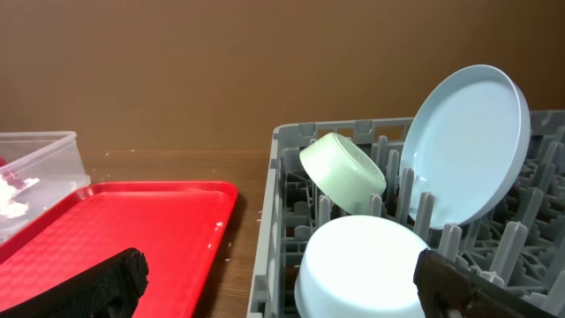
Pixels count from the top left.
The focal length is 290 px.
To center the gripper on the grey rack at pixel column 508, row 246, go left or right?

right

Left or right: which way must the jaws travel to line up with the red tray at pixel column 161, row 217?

left

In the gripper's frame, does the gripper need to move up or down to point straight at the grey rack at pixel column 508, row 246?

down

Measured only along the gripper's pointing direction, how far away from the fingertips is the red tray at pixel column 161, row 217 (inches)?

11.2

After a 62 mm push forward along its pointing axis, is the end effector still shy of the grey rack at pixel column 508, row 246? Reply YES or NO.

YES

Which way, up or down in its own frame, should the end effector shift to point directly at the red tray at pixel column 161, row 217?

down

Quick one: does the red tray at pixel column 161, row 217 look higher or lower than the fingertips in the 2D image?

higher

